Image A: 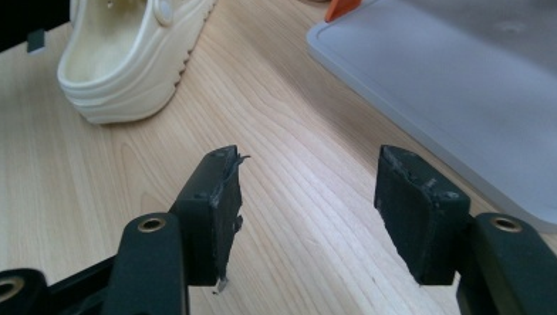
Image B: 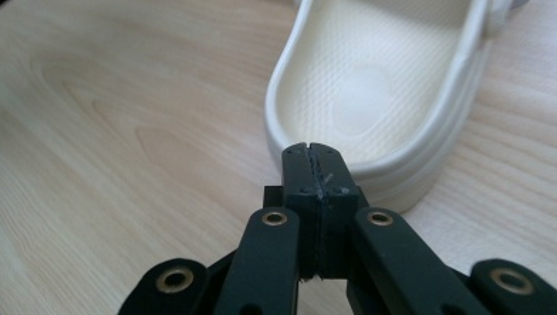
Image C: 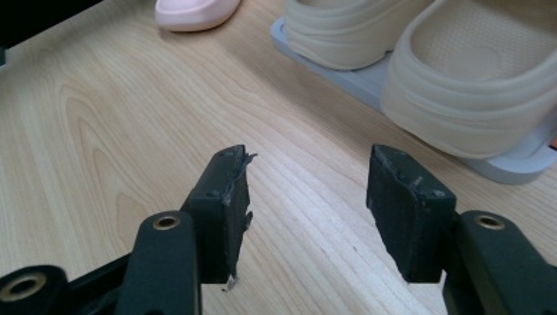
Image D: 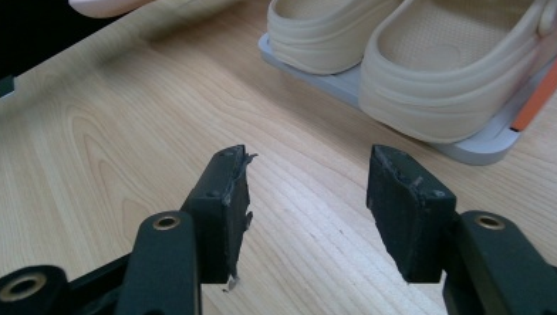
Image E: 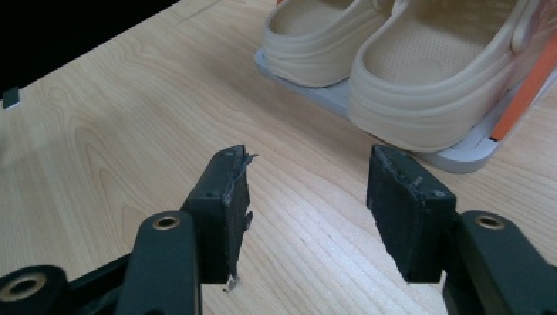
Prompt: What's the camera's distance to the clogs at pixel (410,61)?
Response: 22.2 centimetres

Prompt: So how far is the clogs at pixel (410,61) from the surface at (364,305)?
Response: 16.8 centimetres

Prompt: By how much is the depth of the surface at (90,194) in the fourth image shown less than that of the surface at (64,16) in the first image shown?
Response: 16.2 centimetres

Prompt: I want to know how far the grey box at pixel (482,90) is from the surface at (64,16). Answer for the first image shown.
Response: 50.3 centimetres

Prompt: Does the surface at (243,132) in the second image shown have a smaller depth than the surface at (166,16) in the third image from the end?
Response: yes

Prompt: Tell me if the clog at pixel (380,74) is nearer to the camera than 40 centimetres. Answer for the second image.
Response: yes

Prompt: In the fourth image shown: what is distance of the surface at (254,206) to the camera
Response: 21.4 centimetres

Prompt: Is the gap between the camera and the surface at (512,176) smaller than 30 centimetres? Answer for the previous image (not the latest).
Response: yes

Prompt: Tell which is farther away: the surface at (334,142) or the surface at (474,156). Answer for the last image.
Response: the surface at (334,142)

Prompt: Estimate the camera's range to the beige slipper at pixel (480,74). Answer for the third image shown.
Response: 17.2 centimetres

